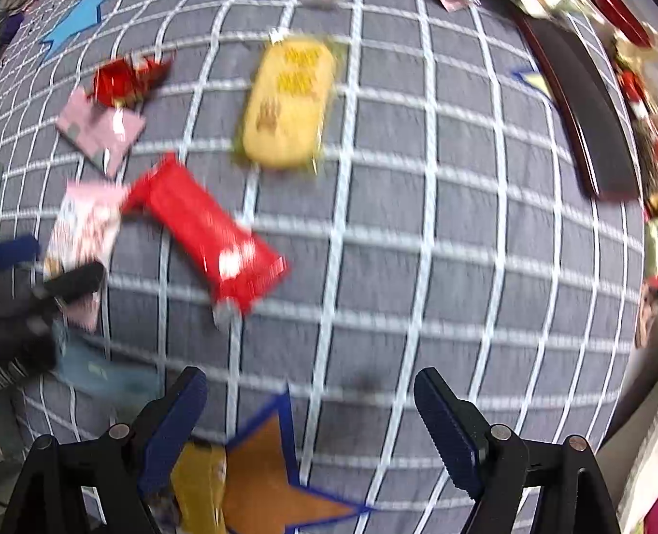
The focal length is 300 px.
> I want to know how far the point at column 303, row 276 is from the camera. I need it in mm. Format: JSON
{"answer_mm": 172}
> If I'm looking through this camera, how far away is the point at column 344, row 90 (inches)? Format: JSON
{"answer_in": 6.7}
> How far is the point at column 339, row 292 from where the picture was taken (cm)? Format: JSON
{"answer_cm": 17.2}
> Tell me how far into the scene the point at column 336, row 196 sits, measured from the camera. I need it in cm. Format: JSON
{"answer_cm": 17.2}
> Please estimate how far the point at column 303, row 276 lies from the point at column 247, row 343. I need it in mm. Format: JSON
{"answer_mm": 54}
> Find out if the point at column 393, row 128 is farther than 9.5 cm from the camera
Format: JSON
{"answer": true}
